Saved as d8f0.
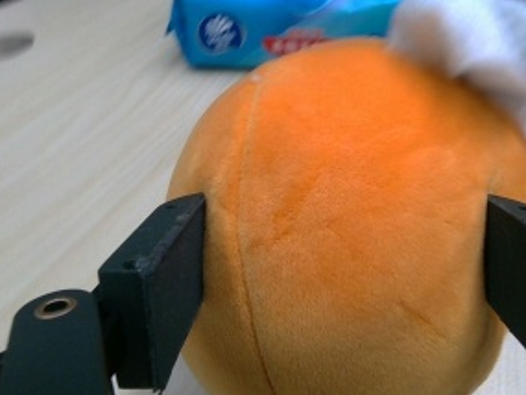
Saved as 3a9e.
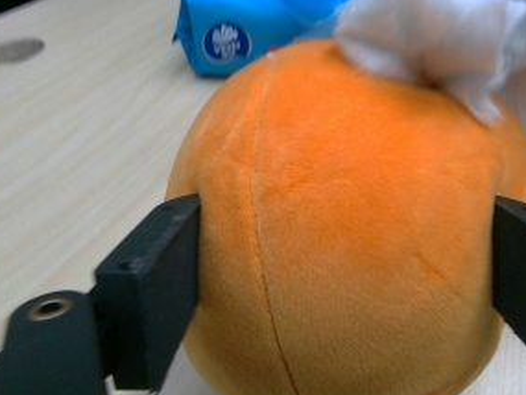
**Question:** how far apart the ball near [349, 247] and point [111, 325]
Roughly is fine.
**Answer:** 4 cm

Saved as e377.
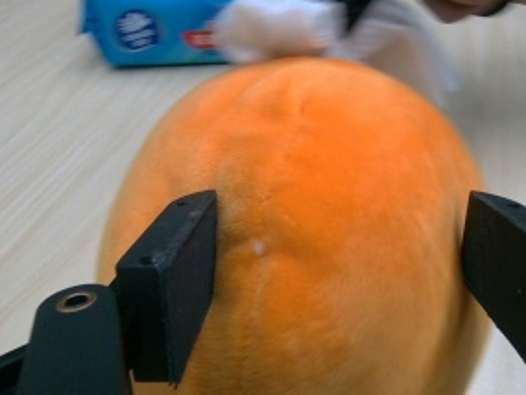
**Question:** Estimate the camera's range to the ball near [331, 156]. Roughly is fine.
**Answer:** 9 cm

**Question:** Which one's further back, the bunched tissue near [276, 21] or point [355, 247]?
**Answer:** the bunched tissue near [276, 21]

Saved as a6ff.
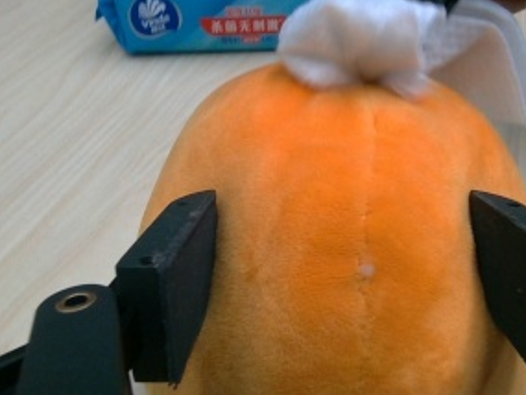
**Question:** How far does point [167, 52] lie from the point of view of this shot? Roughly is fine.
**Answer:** 31 cm

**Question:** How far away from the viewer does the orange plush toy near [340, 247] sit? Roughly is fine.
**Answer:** 8 cm

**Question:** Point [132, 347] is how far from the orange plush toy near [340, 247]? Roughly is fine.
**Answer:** 4 cm

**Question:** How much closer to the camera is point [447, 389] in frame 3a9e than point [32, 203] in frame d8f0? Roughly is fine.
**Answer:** 15 cm

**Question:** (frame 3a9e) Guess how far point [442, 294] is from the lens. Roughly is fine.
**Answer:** 7 cm

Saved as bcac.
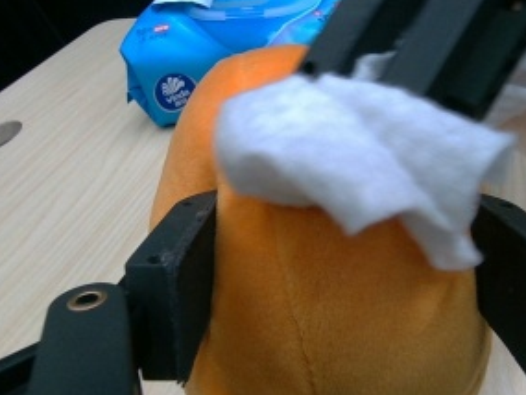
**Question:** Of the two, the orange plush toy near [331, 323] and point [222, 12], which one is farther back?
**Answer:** point [222, 12]

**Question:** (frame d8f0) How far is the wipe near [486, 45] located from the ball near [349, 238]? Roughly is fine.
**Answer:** 6 cm

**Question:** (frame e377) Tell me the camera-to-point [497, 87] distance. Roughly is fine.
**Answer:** 27 cm

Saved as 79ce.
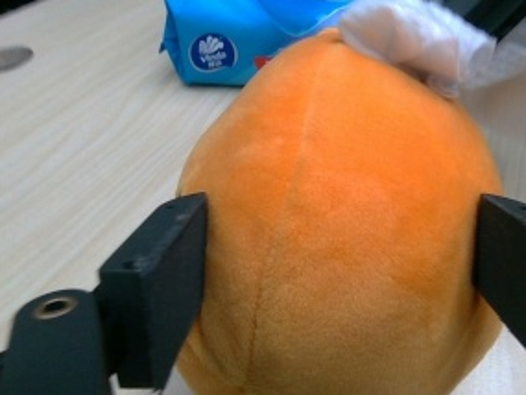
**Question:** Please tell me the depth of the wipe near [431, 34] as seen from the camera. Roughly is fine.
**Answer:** 10 cm

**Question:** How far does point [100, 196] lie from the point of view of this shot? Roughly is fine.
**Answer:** 25 cm

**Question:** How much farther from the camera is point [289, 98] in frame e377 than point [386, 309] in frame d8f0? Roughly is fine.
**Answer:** 3 cm

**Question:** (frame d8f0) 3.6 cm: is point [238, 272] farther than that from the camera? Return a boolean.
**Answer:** true

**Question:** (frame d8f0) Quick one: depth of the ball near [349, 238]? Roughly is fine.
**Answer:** 8 cm

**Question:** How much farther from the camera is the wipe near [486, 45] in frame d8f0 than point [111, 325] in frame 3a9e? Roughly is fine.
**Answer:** 2 cm

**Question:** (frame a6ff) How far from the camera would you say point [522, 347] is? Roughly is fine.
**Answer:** 7 cm

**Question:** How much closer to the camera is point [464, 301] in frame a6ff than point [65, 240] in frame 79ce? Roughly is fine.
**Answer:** 15 cm

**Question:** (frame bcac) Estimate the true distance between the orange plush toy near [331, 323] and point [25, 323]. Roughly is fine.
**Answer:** 22 cm

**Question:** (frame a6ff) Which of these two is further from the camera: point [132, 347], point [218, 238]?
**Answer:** point [218, 238]

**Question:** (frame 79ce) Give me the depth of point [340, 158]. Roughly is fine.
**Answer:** 8 cm

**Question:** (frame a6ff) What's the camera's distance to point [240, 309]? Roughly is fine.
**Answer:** 8 cm

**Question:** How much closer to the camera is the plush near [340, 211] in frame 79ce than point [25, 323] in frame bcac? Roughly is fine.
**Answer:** 16 cm

